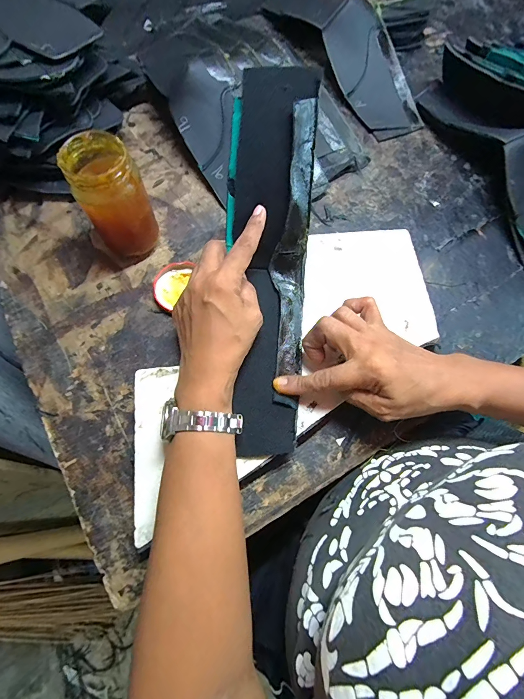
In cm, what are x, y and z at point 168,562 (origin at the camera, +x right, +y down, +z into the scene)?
(-6.0, 13.7, 21.0)

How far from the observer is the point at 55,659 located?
2.758 ft

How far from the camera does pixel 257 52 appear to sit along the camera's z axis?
396mm

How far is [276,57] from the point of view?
1.326ft

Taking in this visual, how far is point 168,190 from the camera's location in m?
0.396

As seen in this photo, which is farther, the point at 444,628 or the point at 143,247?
the point at 143,247

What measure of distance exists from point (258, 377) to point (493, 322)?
0.271 metres

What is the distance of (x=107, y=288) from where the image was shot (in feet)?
1.152

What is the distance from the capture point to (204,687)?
187 mm

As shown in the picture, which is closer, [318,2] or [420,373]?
[420,373]

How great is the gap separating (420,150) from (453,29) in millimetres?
275

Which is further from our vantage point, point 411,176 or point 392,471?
point 411,176

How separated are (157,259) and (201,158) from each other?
0.134 meters

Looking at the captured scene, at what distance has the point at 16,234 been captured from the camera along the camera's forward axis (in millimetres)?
368

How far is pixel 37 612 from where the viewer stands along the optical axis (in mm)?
727

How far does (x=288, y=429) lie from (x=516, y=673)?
0.184 m

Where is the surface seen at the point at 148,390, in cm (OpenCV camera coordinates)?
(-10.3, 3.7, 29.6)

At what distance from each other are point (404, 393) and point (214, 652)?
21.1cm

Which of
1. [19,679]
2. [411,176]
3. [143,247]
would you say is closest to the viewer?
[143,247]

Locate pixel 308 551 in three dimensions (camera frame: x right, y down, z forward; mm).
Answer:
(40, 173, 280)

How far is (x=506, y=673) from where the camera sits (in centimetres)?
12.7

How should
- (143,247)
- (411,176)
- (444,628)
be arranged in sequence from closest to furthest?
(444,628) → (143,247) → (411,176)

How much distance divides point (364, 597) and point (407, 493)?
0.101m
